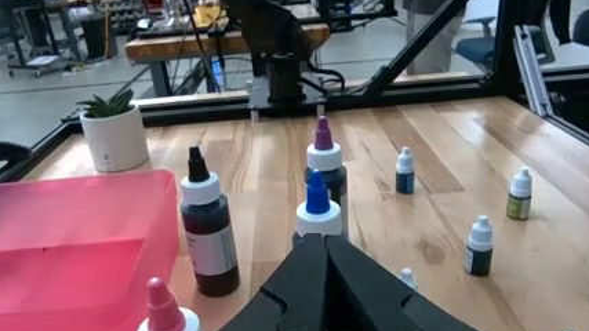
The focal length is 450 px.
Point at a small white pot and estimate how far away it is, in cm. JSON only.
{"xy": [115, 134], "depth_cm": 57.5}
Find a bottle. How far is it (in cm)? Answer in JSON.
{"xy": [204, 208], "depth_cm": 32.2}
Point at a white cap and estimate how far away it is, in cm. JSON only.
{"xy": [406, 160], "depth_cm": 46.4}
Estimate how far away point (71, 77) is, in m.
3.652
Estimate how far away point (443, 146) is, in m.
0.575
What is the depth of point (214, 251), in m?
0.336
